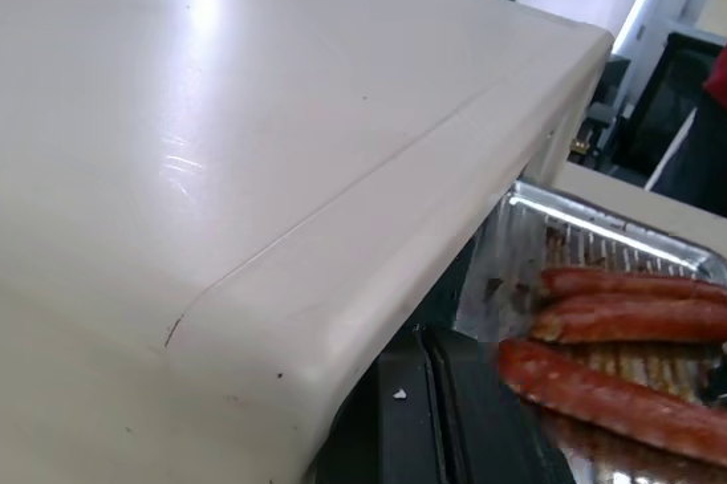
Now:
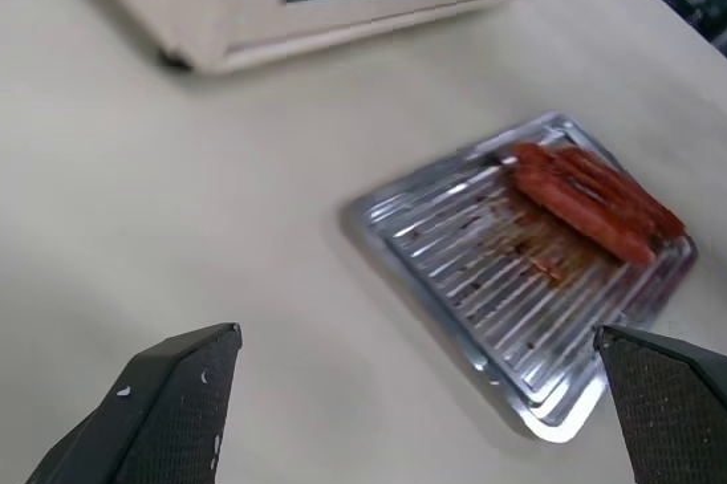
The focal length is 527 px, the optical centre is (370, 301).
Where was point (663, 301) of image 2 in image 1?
out of view
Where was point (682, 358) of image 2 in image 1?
on the gripper
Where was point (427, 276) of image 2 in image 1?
out of view
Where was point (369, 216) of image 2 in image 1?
out of view
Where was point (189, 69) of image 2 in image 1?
out of view
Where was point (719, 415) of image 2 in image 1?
on the gripper
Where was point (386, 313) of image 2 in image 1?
out of view
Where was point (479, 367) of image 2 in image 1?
out of view
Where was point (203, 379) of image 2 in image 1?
on the gripper
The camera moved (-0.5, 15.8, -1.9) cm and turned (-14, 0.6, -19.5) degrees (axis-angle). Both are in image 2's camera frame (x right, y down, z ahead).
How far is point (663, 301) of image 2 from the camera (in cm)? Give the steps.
Match in image 1: out of view, so can't triangulate
Depth ~ 29.9 cm
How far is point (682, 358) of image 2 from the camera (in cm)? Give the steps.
Match in image 1: it moves with the camera, so can't triangulate
Depth ~ 7.7 cm
